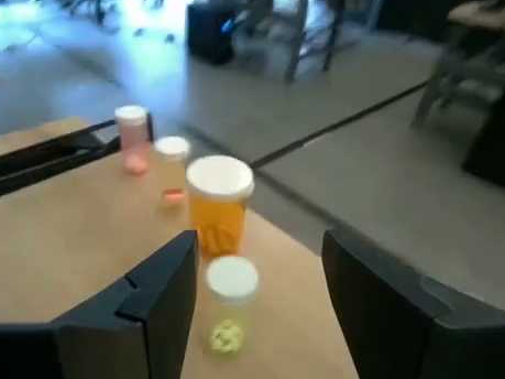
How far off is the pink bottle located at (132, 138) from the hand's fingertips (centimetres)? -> 23.7
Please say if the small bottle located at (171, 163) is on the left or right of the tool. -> left
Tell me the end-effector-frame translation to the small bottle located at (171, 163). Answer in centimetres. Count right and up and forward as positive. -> [-5.9, -2.2, 16.2]
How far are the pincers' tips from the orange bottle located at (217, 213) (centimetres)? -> 12.5
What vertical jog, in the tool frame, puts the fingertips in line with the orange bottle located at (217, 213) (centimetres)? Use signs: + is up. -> -4.2
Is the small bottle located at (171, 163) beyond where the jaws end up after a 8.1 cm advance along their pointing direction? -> yes
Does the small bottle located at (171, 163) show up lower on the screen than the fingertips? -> no
